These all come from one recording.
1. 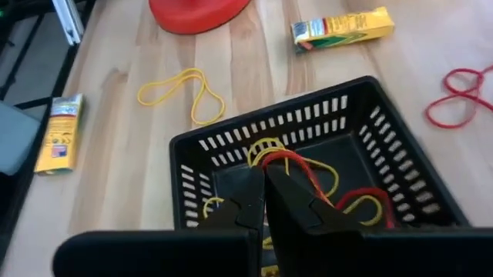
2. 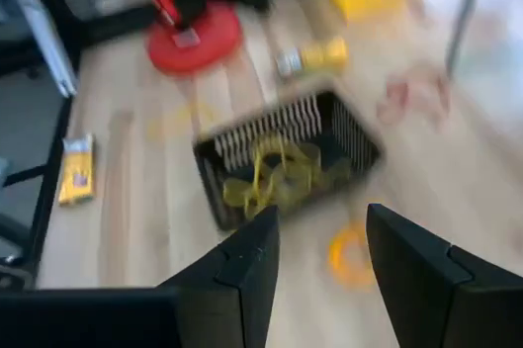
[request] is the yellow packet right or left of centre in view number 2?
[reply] Left
